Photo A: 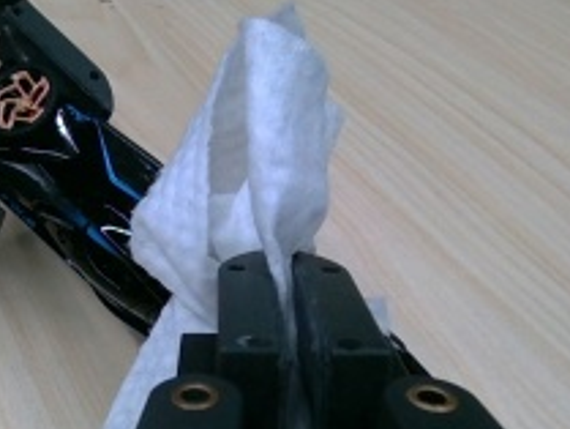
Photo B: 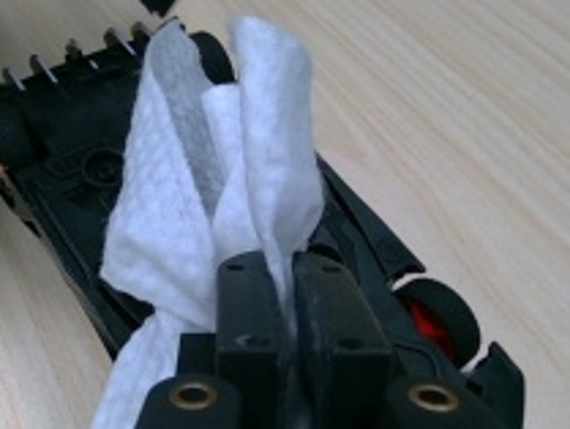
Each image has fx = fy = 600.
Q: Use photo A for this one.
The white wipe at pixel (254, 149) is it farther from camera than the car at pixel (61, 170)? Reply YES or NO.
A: NO
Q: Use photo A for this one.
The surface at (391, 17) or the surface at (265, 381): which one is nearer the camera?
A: The surface at (265, 381)
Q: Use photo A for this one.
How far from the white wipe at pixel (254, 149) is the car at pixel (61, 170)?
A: 7.4 cm
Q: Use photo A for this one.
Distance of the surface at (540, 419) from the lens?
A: 17.6 cm
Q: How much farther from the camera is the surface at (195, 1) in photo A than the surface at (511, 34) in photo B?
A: 7.9 cm
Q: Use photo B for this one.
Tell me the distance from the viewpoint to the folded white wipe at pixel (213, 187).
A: 10.9 cm
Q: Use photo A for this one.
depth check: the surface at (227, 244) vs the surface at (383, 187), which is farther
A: The surface at (383, 187)
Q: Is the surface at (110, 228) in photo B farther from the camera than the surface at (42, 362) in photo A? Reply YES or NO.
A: NO
